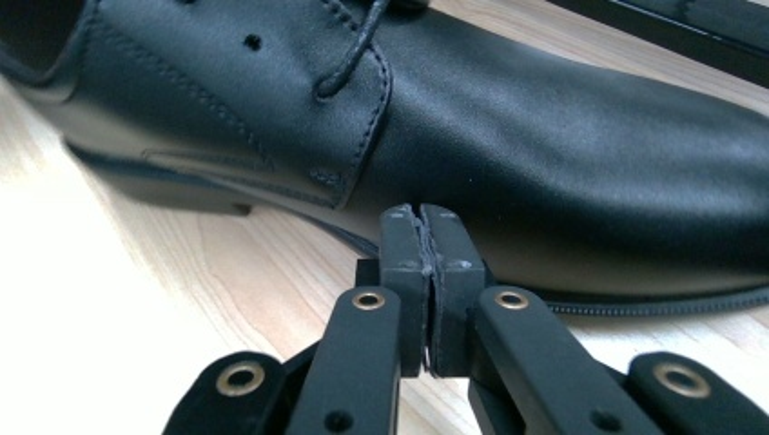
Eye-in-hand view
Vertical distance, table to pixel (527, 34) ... 0.0 centimeters
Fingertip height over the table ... 4.0 centimeters
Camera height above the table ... 14.3 centimeters
